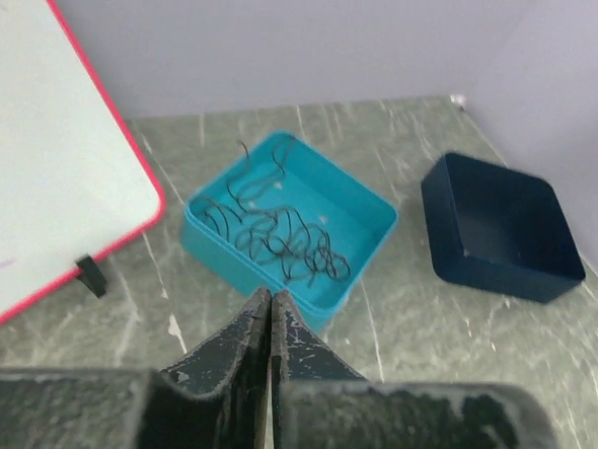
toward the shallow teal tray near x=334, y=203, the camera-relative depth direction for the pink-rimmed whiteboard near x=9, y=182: farther
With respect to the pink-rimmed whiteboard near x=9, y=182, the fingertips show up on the right side of the frame.
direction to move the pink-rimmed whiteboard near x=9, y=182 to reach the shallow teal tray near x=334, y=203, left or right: right
